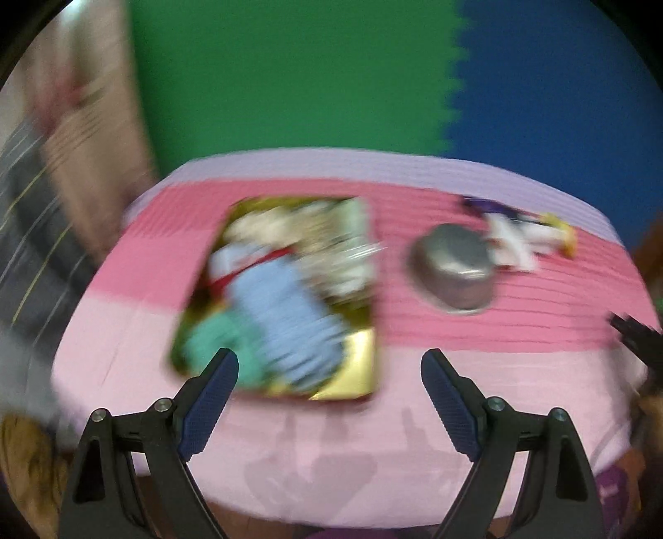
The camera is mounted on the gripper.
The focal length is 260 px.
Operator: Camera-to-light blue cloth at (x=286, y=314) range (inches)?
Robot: ~8.2 inches
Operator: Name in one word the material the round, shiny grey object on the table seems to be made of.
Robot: Metal
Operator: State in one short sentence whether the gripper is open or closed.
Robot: The gripper is open.
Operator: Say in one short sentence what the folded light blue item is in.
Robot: The folded light blue item is in the gold tray.
